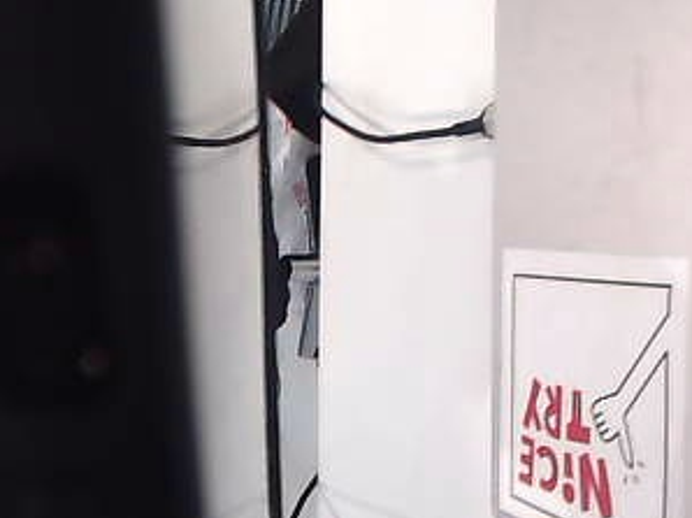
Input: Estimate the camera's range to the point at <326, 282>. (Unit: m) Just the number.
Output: 0.555
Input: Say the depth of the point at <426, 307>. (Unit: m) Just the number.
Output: 0.453
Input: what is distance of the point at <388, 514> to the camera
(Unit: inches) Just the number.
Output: 19.0
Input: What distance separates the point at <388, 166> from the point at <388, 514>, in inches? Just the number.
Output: 6.3
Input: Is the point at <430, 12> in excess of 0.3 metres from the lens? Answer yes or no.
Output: yes
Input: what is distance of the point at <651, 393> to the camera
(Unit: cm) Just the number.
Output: 29.3
